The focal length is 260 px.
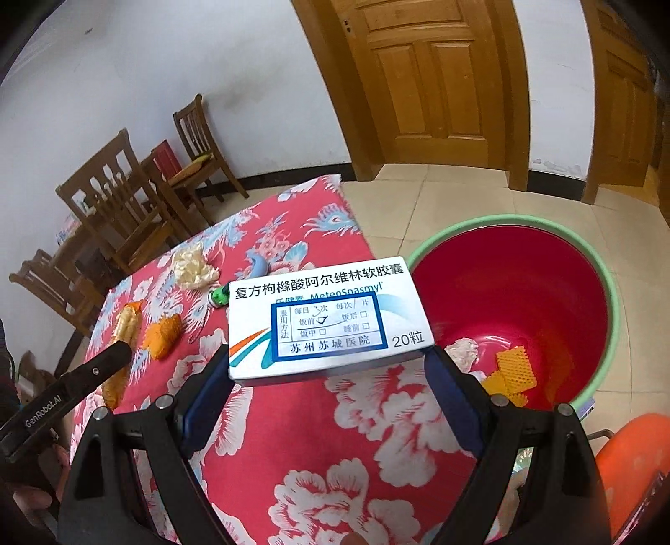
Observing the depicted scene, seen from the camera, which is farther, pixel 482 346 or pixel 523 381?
pixel 482 346

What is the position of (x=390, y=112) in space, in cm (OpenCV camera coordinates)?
(33.1, -94.1, 122.8)

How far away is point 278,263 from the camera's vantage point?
0.293 meters

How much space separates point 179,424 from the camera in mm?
61

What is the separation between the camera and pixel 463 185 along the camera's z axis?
45.68 inches

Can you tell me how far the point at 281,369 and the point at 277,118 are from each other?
162.9 cm

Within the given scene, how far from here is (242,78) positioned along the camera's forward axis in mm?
1148

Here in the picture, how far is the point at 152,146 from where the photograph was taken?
1.921m

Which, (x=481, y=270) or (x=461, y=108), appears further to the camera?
(x=461, y=108)

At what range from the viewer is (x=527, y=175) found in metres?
0.918

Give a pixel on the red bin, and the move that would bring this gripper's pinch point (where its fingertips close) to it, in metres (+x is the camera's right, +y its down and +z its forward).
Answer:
(524,294), offset (0.278, -0.013, 0.171)

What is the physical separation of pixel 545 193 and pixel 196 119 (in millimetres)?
2228

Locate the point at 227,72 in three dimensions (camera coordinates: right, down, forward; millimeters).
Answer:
(-660, -1287, 1126)

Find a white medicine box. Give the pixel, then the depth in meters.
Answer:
[327,319], 0.109 meters

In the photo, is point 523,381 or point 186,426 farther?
point 523,381

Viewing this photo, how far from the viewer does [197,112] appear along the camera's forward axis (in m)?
1.325

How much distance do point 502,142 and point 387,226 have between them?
0.844 m

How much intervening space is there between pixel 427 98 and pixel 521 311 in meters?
1.266

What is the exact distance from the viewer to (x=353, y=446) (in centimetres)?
14.4
